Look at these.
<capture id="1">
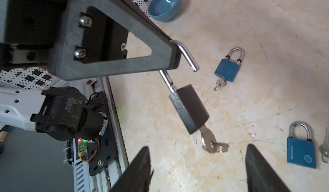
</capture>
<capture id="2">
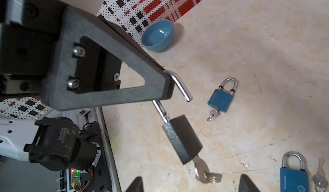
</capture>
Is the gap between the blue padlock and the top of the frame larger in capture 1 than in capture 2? no
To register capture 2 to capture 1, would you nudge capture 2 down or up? up
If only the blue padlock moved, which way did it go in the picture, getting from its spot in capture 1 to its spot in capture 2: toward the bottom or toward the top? toward the bottom
